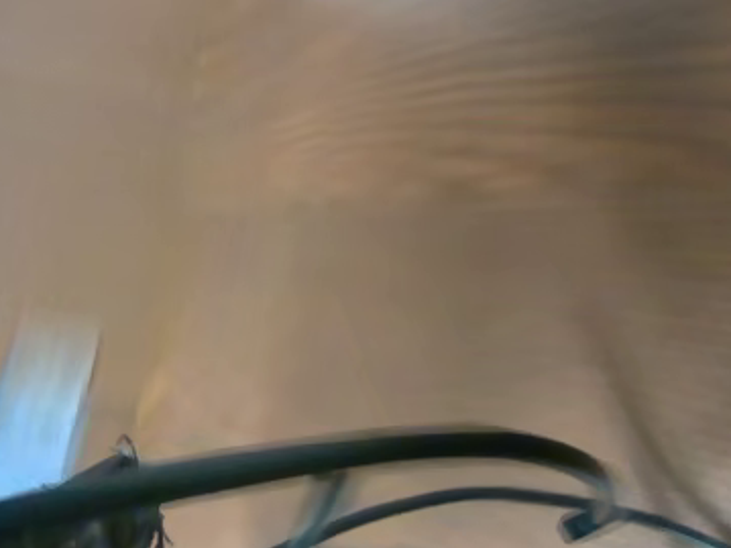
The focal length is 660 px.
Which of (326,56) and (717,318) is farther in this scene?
(326,56)

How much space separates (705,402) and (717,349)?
1.8 cm

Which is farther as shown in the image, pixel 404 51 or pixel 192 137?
pixel 192 137

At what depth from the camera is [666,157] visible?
23.3 centimetres

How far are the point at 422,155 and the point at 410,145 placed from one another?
1.8 centimetres

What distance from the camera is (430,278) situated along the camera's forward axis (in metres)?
0.364

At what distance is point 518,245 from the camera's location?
302 millimetres

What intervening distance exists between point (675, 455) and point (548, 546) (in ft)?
0.241

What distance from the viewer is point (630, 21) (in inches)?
10.18

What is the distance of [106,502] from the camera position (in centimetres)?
9.2

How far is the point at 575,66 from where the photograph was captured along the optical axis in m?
0.285

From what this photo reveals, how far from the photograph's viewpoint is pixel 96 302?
86.3 cm

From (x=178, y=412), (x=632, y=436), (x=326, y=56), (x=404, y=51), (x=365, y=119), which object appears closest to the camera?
(x=632, y=436)

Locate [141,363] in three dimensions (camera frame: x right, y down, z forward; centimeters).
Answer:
(-28.1, 11.4, 89.2)

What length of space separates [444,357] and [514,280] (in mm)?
63

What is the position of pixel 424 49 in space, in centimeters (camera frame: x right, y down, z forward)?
(3.7, -13.9, 40.5)

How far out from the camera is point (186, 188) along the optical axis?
89.2 centimetres

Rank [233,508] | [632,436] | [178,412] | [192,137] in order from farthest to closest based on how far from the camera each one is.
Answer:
[192,137] → [178,412] → [233,508] → [632,436]

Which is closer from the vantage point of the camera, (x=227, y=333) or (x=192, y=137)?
(x=227, y=333)

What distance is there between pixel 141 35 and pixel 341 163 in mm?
491

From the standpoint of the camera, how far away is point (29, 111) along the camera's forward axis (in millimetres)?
812

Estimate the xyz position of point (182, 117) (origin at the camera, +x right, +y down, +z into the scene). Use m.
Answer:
(-0.230, -0.201, 0.883)

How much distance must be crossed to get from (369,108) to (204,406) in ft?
1.236
